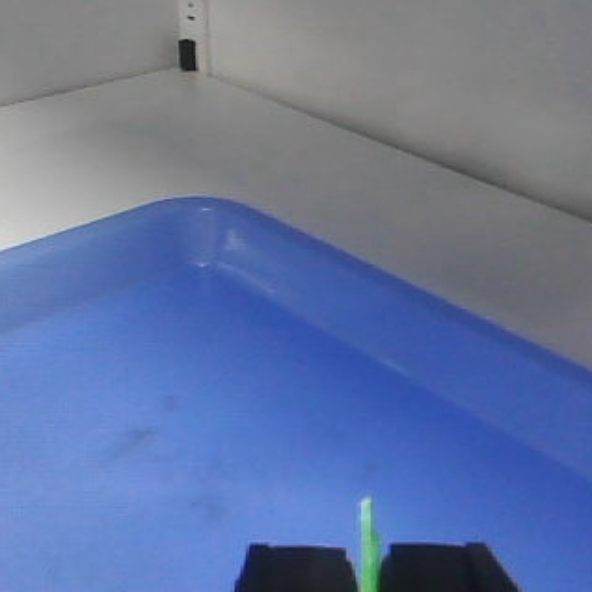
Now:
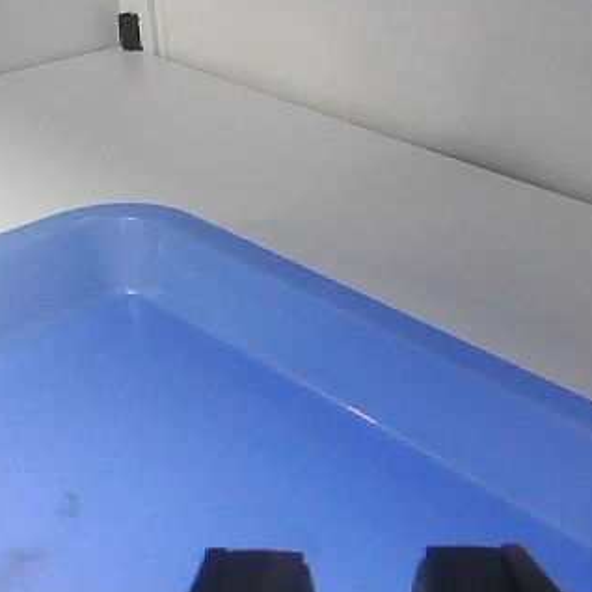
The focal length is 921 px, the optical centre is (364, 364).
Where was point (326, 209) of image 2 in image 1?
[352, 208]
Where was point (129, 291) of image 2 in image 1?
[200, 264]
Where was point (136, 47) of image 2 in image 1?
[192, 68]
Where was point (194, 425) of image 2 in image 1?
[253, 357]
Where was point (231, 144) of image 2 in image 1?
[275, 153]
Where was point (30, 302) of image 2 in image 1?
[130, 268]
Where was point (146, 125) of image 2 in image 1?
[205, 136]
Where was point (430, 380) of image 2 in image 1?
[425, 330]
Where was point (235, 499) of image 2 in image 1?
[283, 406]
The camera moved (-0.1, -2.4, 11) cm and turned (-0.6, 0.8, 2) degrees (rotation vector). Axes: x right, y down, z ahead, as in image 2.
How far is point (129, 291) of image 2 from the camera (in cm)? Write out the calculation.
Match in image 1: (200, 264)
Lens distortion: small
Corrected for the turn = (200, 264) rotated by (0.6, -0.8, -2) degrees = (183, 260)
Shift in x = 183 - 129 = 54 px
Pixels from centre = 183 - 364 = -181 px
Depth = (focal length · move right - pixels from centre · move ahead) / shift = (921 · (-0.1) - (-181) · 11) / 54 = (-92.1 - (-1991)) / 54 = 1898.9 / 54 = 35.2 cm
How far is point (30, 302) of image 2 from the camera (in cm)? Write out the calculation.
Match in image 1: (130, 268)
Lens distortion: small
Corrected for the turn = (130, 268) rotated by (0.6, -0.8, -2) degrees = (113, 266)
Shift in x = 113 - 30 = 83 px
Pixels from centre = 113 - 364 = -251 px
Depth = (focal length · move right - pixels from centre · move ahead) / shift = (921 · (-0.1) - (-251) · 11) / 83 = (-92.1 - (-2761)) / 83 = 2668.9 / 83 = 32.2 cm
